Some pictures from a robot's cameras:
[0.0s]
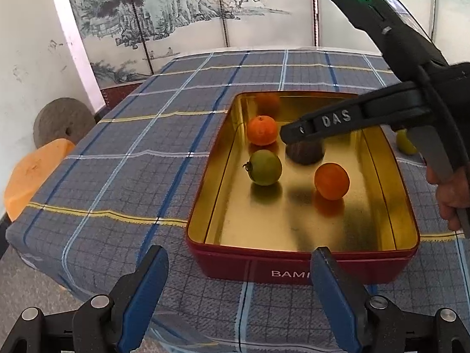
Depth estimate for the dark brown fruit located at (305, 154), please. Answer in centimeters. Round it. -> 28cm.
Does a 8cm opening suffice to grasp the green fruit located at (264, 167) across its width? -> Yes.
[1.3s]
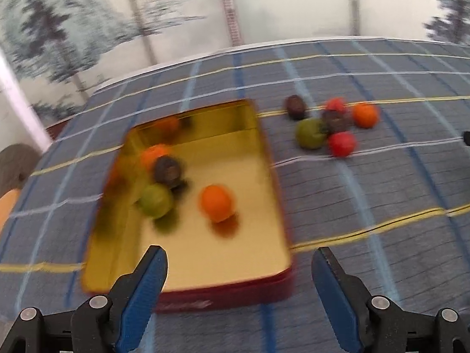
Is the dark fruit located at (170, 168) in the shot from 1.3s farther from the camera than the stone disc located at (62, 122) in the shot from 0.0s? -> No.
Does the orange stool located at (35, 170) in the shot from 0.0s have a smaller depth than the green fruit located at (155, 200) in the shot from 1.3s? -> No.
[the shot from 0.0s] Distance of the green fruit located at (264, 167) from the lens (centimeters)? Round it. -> 25cm.
